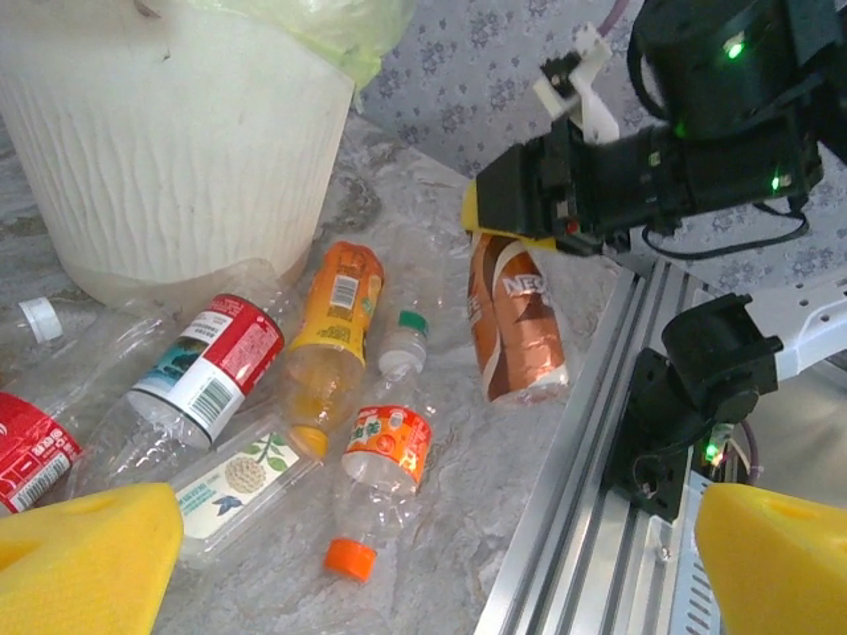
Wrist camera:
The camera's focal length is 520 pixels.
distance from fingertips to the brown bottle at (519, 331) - 24.8 cm
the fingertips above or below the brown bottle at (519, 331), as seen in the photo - below
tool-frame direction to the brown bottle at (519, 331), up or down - down
